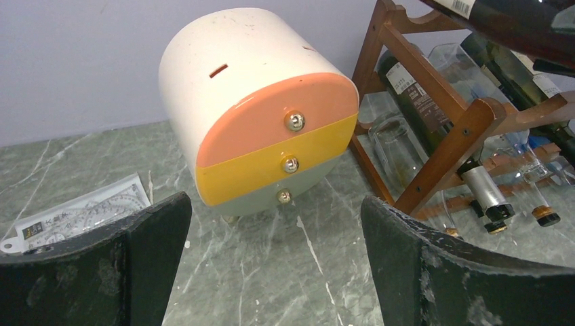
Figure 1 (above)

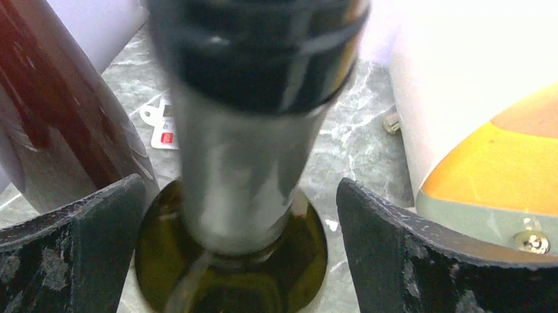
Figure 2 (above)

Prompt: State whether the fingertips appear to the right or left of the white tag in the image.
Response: Right.

